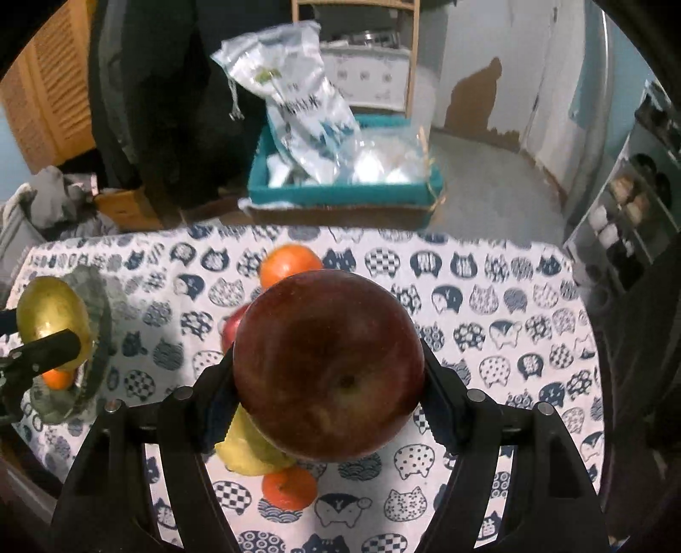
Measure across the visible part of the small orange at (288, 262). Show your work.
Actual span: about 5.6 cm
Edge pixels: (260, 272), (314, 253)
Span in pixels = sqrt((314 - 260)^2 + (272 - 253)^2) = 57 px
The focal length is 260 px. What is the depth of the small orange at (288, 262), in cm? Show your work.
Depth = focal length * actual span / span in pixels = 260 * 5.6 / 57 = 25.5 cm
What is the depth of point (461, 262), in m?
0.294
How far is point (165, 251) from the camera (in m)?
0.304
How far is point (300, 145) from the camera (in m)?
0.457
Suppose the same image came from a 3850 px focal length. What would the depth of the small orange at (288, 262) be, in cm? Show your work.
Depth = focal length * actual span / span in pixels = 3850 * 5.6 / 57 = 378.2 cm
